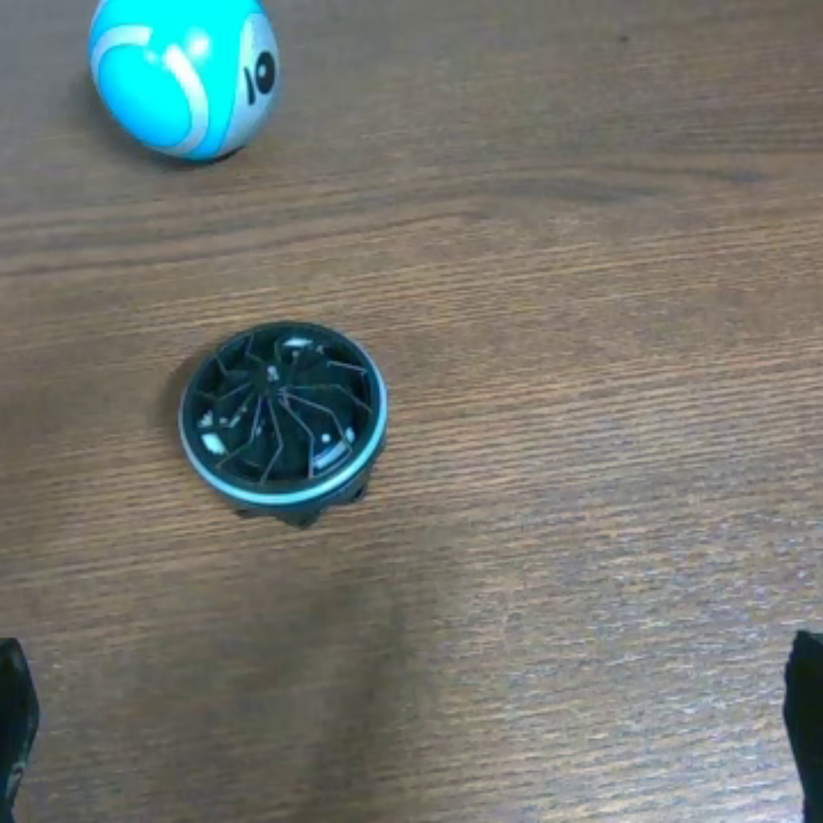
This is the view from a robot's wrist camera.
Which of the blue ball located at 184,53 or the black finned disc located at 282,421 leaves more empty space between itself and the bottom of the image? Format: JSON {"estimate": "the blue ball"}
Would moving the gripper left in the camera's view bring it closer to the blue ball located at 184,53? Format: JSON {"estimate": "yes"}
